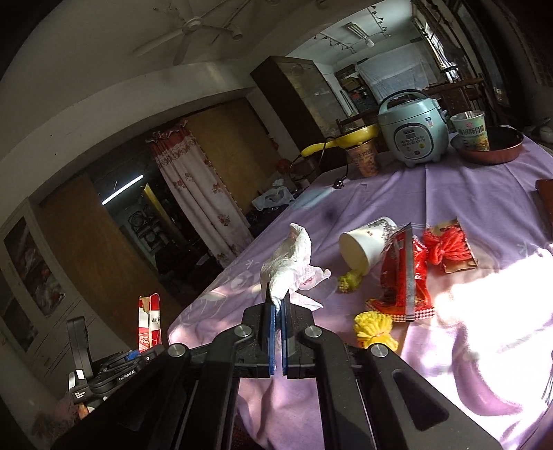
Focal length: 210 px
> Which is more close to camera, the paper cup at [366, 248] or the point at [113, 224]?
paper cup at [366, 248]
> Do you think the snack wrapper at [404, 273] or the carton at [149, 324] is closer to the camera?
snack wrapper
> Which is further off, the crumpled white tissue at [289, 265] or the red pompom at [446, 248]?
red pompom
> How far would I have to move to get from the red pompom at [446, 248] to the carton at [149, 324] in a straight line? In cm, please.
42.8
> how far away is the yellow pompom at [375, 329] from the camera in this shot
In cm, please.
17.9
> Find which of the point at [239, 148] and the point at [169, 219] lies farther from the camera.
point at [169, 219]
